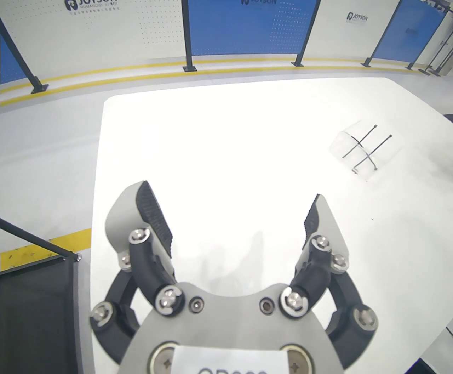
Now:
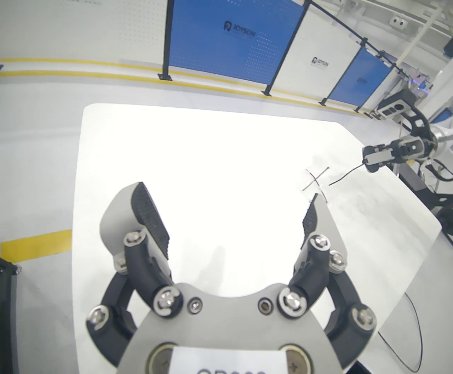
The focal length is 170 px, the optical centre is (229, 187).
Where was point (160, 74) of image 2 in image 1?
[184, 67]
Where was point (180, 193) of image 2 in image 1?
[194, 170]
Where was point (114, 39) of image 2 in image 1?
[138, 41]
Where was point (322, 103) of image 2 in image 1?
[366, 64]
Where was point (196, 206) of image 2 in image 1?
[211, 182]
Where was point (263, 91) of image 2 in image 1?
[293, 62]
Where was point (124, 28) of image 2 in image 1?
[145, 28]
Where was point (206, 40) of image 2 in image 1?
[225, 19]
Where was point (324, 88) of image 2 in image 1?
[366, 46]
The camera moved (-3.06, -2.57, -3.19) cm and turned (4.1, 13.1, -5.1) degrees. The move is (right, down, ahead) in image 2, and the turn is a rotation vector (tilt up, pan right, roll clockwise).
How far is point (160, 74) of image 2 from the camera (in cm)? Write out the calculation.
Match in image 1: (184, 67)
Lens distortion: small
Corrected for the turn = (184, 67) rotated by (-4.1, -13.1, 5.1) degrees = (154, 70)
Parallax in x = 154 − 160 = -6 px, too small to triangulate
Depth ≈ 178.2 cm
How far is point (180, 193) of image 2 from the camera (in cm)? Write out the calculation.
Match in image 1: (194, 170)
Lens distortion: small
Corrected for the turn = (194, 170) rotated by (-4.1, -13.1, 5.1) degrees = (152, 176)
Parallax in x = 152 − 180 = -28 px
Pixels from centre = 152 − 229 = -77 px
Depth = (focal length × move right − pixels from centre × move ahead) ÷ parallax = (170 × (-3.06) − (-77) × (-3.19)) ÷ (-28) = (-520.2 − 245.63) ÷ (-28) = -765.83 ÷ (-28) = 27.4 cm
